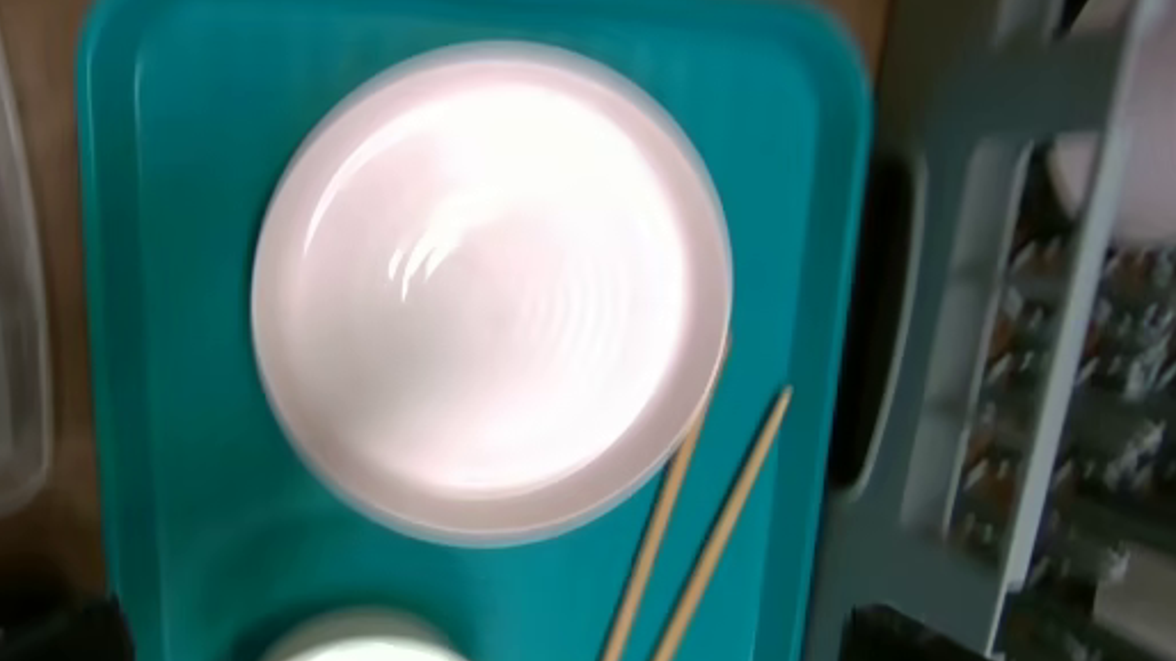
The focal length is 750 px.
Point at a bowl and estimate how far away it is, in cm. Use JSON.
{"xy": [493, 289], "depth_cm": 29.7}
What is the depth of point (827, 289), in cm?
32.3
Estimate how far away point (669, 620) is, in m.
0.349
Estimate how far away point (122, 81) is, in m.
0.253
